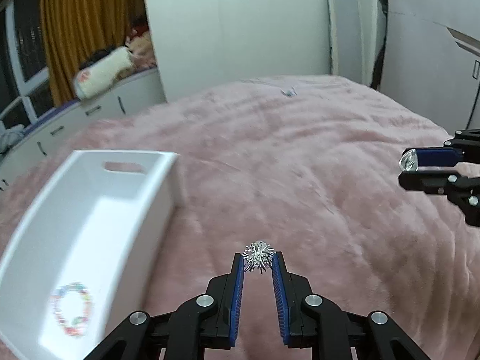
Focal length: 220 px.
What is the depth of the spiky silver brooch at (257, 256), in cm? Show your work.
Physical size ≈ 1.8 cm
Opposite edges: (256, 269), (260, 241)
Apparent size = √((260 − 256)² + (269 − 241)²) = 28 px
Depth = focal length × physical size ÷ apparent size = 220 × 1.8 ÷ 28 = 14.1 cm
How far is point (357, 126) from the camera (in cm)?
45.6
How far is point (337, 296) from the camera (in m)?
0.225
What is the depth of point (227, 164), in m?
0.385
